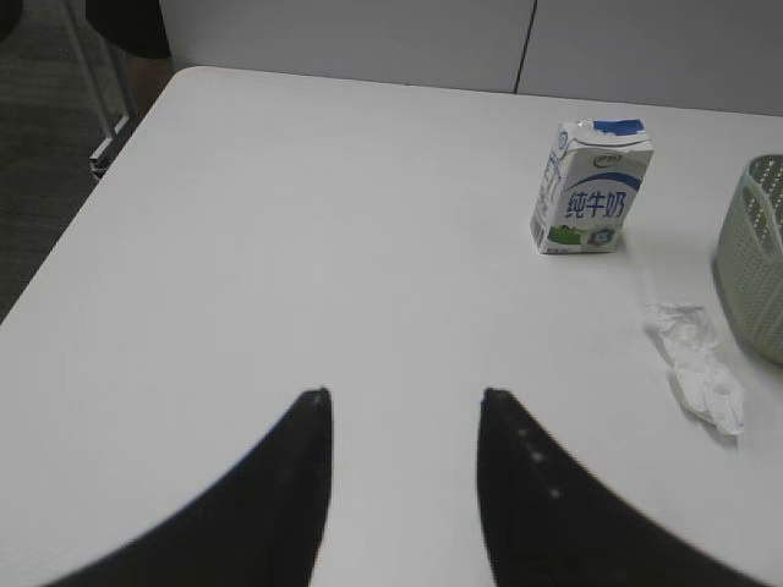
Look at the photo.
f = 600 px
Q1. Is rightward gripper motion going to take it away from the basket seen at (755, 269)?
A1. no

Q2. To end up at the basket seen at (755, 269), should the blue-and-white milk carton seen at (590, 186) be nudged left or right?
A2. right

